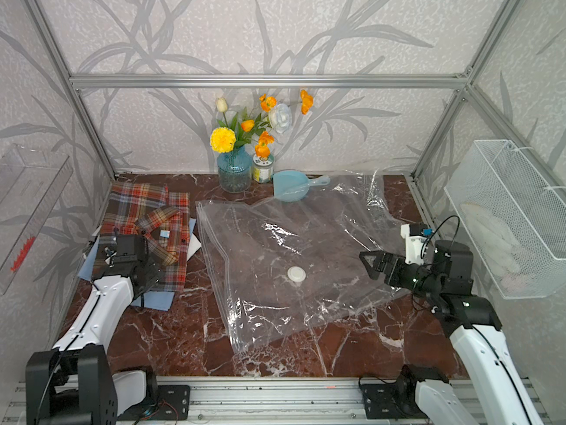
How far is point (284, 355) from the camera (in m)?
0.823
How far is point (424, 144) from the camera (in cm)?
117.0
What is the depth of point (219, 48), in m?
0.913
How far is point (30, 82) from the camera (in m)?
0.829
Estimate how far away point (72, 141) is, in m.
1.020
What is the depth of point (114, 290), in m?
0.561
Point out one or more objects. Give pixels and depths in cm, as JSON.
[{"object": "clear plastic vacuum bag", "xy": [283, 274], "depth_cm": 96.3}, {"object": "small white lidded jar", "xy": [262, 167], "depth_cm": 116.2}, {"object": "artificial flower bouquet", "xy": [307, 101], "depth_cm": 95.2}, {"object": "blue glass flower vase", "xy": [234, 165], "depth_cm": 111.1}, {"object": "white vacuum bag valve", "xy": [295, 273], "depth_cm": 94.9}]
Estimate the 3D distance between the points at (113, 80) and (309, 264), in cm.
81.3
